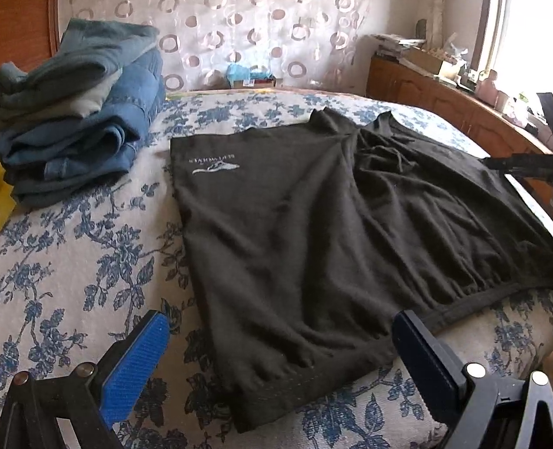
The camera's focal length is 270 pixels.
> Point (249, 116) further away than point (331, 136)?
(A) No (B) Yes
(B)
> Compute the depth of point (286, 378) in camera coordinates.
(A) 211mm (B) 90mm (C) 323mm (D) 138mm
(B)
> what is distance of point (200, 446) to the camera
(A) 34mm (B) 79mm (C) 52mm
(B)
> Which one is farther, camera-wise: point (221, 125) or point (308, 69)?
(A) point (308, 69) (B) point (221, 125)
(A)
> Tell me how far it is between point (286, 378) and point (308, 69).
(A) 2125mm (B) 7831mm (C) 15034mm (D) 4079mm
(A)
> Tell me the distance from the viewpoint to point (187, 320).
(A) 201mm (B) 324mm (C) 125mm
(C)
